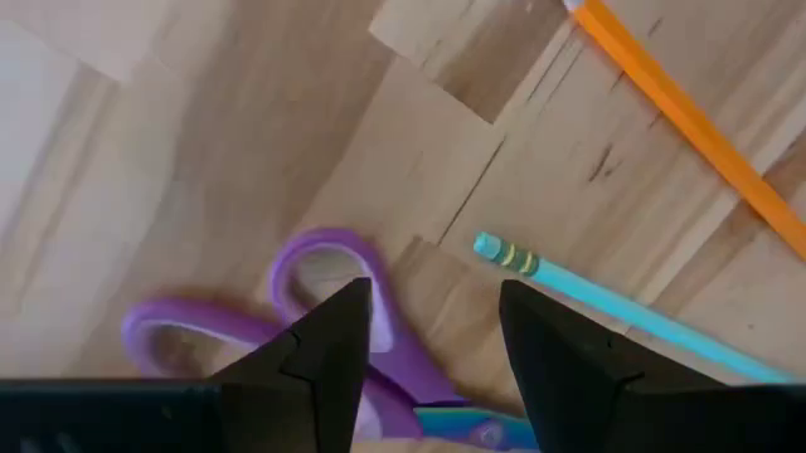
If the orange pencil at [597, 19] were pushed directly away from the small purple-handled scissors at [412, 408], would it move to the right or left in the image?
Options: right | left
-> right
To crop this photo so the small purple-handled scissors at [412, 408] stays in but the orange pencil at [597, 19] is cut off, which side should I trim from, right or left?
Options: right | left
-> right
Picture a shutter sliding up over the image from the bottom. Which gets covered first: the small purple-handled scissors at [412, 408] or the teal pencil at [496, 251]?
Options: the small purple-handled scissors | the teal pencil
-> the small purple-handled scissors
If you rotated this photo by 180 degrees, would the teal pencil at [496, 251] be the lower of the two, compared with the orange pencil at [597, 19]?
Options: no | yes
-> no
